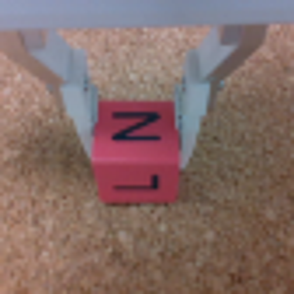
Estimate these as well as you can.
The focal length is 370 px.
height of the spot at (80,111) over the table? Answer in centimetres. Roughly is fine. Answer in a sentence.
Relative to the table, the height of the spot at (80,111) is 4 centimeters.

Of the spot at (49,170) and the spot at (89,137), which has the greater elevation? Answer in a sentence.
Of the spot at (49,170) and the spot at (89,137), the spot at (89,137) is higher.

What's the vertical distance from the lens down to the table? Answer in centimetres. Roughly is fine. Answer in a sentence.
The camera is 16 centimeters above the table.

